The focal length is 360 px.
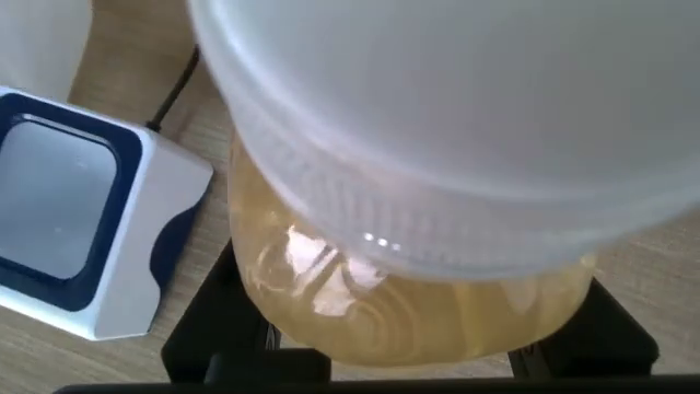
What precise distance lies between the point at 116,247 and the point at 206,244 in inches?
2.38

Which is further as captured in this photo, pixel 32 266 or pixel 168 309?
pixel 168 309

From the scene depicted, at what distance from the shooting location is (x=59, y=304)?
0.521 feet

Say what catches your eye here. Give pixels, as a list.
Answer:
- white cap (470, 130)

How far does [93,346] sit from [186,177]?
116 mm

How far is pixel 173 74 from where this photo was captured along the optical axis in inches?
9.70

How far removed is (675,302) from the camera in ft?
0.658

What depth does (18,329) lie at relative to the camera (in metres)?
0.213

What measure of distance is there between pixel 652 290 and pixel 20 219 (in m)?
0.332

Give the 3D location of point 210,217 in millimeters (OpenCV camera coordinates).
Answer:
(-87, 14, 223)

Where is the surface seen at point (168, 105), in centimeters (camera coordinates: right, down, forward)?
(-11.9, -6.0, 23.7)

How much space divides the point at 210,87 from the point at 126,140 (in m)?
0.093

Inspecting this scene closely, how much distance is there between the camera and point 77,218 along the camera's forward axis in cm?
16.6

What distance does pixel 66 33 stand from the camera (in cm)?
24.3

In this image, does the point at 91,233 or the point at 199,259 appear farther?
the point at 199,259

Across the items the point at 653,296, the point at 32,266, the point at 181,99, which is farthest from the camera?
the point at 181,99

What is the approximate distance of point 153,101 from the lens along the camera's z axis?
243mm

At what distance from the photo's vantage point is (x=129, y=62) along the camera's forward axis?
25.1 cm
